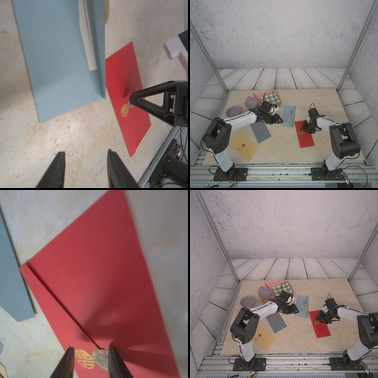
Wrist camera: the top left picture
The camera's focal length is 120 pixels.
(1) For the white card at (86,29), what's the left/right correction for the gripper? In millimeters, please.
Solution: 4 mm to the right or so.
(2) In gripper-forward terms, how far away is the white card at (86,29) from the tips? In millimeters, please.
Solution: Estimated 134 mm.
